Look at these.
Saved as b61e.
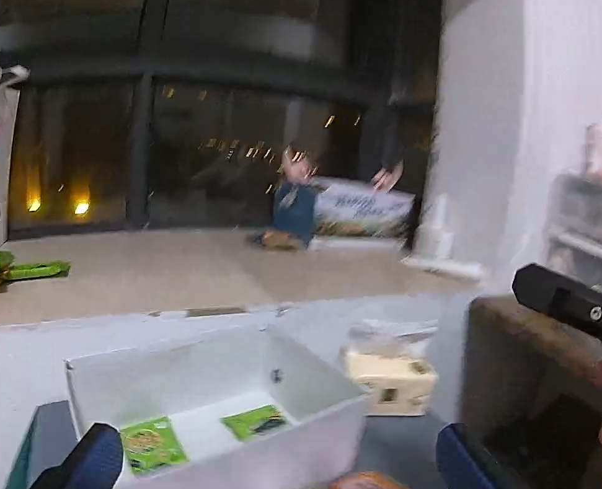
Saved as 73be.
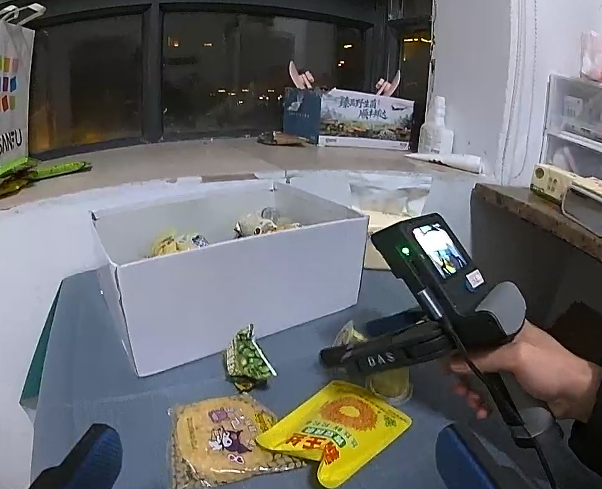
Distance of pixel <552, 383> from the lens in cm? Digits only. 21.8
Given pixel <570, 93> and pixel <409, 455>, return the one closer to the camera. pixel <409, 455>
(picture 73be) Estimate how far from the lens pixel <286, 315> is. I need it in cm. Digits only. 41.2
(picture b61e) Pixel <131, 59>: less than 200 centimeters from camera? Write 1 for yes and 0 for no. 1
